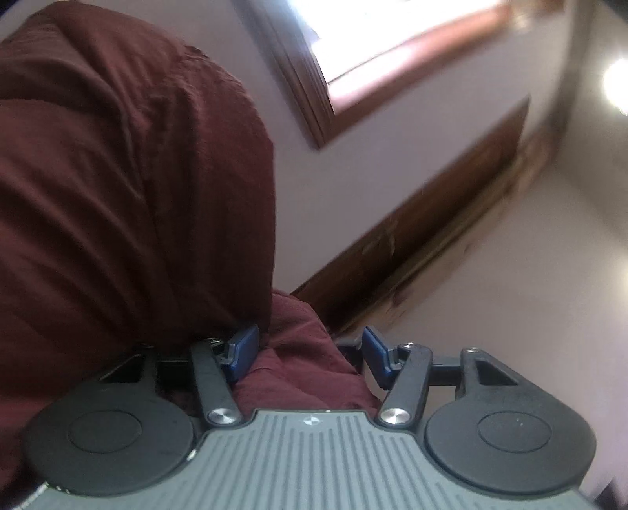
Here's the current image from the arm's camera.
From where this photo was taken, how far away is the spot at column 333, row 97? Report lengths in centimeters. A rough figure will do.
56 centimeters
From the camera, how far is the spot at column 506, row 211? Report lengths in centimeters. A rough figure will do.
145 centimeters
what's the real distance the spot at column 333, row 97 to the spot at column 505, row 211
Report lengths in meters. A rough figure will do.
1.42 meters
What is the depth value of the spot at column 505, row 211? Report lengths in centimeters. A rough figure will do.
144 centimeters
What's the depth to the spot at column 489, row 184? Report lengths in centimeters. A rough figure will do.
136 centimeters
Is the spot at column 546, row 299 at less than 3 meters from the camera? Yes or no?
Yes
